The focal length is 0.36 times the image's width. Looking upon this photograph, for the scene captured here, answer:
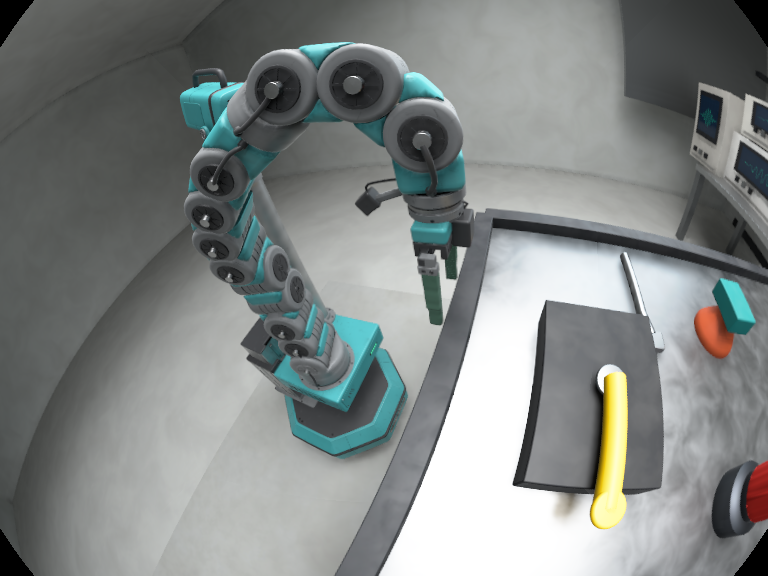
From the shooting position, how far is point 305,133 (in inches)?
118.02

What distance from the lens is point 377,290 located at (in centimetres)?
149.7

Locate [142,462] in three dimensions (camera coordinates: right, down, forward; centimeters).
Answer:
(-140.8, 101.7, 90.4)

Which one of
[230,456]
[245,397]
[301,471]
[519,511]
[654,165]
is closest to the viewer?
[519,511]

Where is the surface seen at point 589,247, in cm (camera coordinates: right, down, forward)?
(39.1, -7.7, 41.3)

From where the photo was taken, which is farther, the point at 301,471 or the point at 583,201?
the point at 583,201

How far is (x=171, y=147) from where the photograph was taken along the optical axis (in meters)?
2.88

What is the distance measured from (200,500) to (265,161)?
1.41 metres

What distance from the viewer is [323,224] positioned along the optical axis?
7.246ft

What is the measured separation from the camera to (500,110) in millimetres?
2016

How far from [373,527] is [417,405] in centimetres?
14.0

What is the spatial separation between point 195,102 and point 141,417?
1.87 m

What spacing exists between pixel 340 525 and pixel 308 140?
3.70m

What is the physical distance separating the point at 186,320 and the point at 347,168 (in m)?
2.52

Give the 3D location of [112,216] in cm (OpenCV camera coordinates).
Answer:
(-368.4, -97.0, 229.7)

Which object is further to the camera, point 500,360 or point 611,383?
point 500,360

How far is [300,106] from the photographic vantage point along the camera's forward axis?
0.19 m

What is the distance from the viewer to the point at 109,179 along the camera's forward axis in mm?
2117

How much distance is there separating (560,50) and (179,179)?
5.03 meters

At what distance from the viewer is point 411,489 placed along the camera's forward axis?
212 millimetres

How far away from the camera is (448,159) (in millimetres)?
213

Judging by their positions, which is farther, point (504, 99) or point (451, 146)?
point (504, 99)

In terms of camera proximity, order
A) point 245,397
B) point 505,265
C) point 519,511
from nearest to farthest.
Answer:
point 519,511
point 505,265
point 245,397
